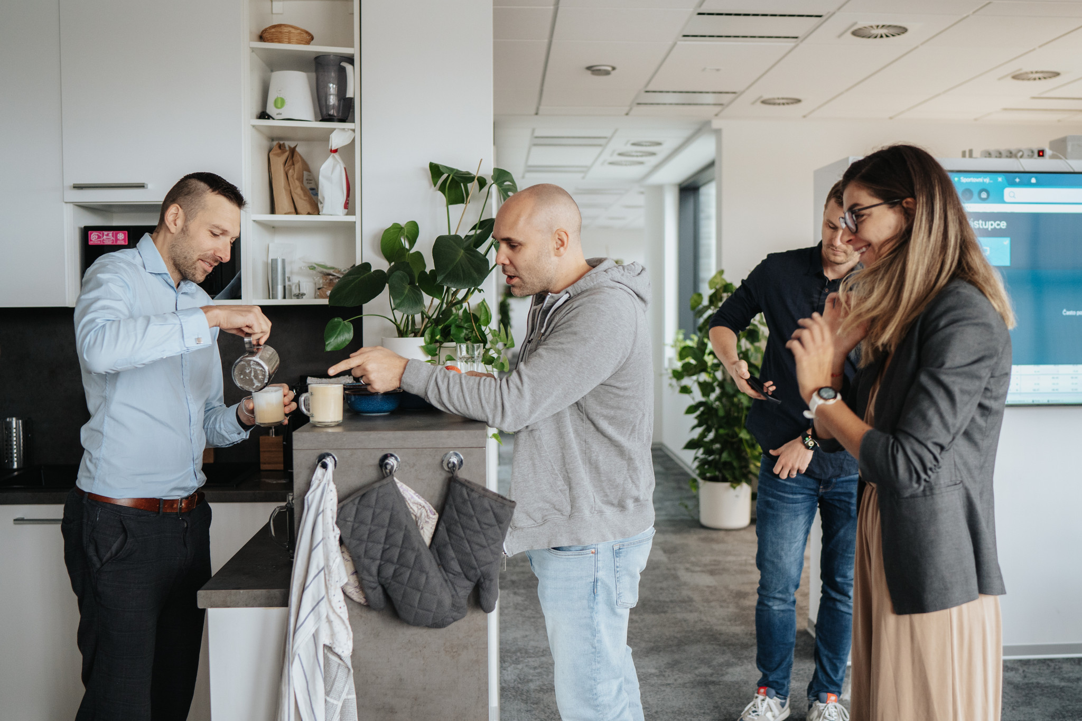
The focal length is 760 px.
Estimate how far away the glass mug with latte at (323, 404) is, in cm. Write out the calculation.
Opposite edges: (298, 404), (343, 404)
True size ≈ 8.5 cm
Size in the image = 343 - 298 = 45 px
Distance from the camera = focal length × true size / size in the image = 760 × 8.5 / 45 = 143.6 cm
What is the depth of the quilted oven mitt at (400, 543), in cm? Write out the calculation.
Opposite edges: (357, 490), (440, 627)
True size ≈ 28.2 cm
Size in the image = √((440 - 357)² + (627 - 490)²) = 160 px
Distance from the camera = focal length × true size / size in the image = 760 × 28.2 / 160 = 133.9 cm
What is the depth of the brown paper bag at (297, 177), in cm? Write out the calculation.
Opposite edges: (292, 146), (311, 214)
True size ≈ 25.2 cm
Size in the image = √((311 - 292)² + (214 - 146)²) = 71 px
Distance from the camera = focal length × true size / size in the image = 760 × 25.2 / 71 = 269.7 cm
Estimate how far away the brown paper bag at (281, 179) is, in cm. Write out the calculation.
Opposite edges: (277, 142), (284, 214)
True size ≈ 25.9 cm
Size in the image = √((284 - 277)² + (214 - 142)²) = 72 px
Distance from the camera = focal length × true size / size in the image = 760 × 25.9 / 72 = 273.4 cm
